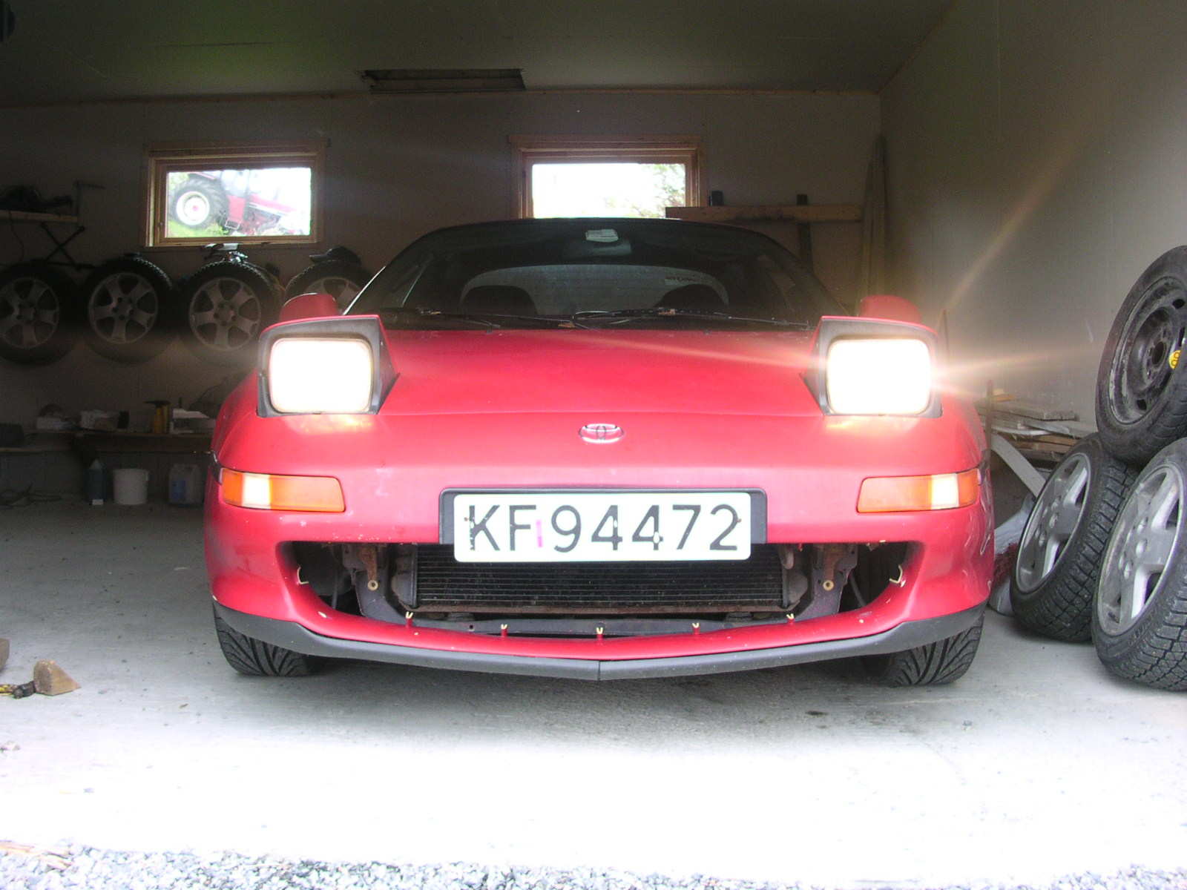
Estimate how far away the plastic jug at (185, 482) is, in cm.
810.0
